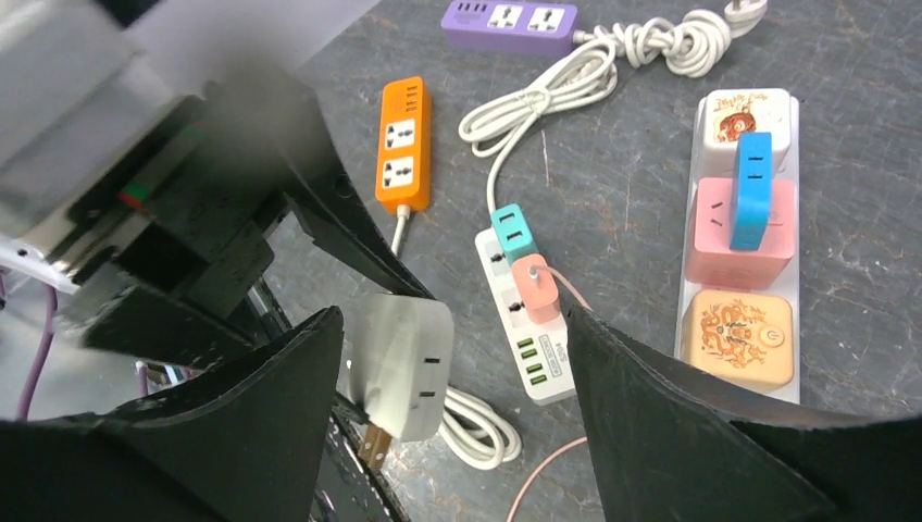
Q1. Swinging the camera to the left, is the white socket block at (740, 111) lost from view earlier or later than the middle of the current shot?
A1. earlier

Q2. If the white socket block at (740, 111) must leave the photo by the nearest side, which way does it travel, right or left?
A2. right

